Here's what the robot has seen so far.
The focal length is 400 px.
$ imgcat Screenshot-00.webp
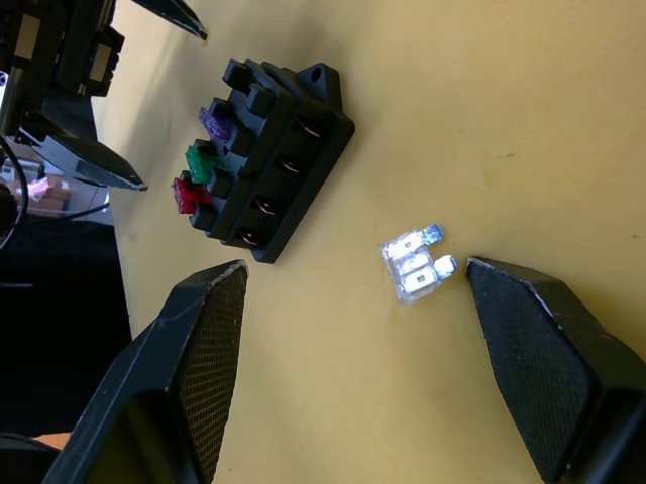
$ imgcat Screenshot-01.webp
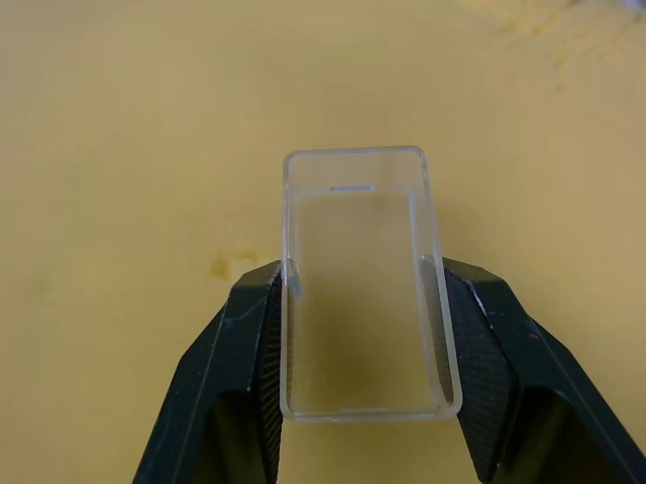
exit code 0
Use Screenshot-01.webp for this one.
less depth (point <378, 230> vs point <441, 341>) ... Point <441, 341>
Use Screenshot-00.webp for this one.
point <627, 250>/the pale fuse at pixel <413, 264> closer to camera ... Point <627, 250>
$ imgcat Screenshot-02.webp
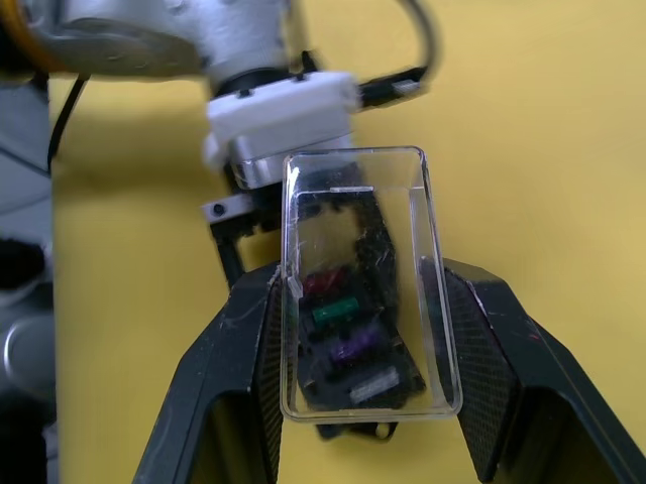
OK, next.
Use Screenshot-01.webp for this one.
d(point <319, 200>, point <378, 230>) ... 0.7 inches
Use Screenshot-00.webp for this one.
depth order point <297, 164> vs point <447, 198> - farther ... Point <297, 164>
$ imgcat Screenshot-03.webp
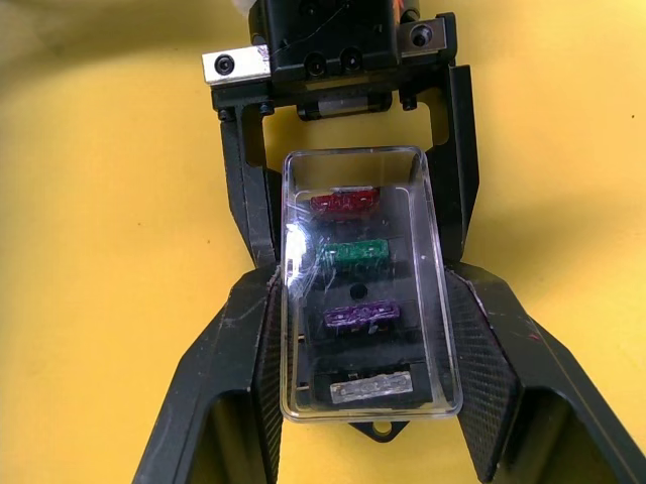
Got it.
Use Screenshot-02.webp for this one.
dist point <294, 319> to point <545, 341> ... 2.1 inches
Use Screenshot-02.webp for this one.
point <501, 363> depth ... 2.5 inches
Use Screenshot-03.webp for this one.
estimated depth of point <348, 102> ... 5.9 inches
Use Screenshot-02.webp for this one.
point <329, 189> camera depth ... 4.3 inches
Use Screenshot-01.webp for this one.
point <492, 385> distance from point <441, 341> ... 0.9 inches
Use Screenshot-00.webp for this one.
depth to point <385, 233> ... 4.8 inches
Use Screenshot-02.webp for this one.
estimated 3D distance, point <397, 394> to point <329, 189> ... 2.2 inches
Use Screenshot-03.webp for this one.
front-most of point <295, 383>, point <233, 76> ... Point <295, 383>
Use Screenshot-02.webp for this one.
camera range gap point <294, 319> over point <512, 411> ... 1.4 inches
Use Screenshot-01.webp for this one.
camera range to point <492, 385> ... 2.5 inches
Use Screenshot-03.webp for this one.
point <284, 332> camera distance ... 3.6 inches
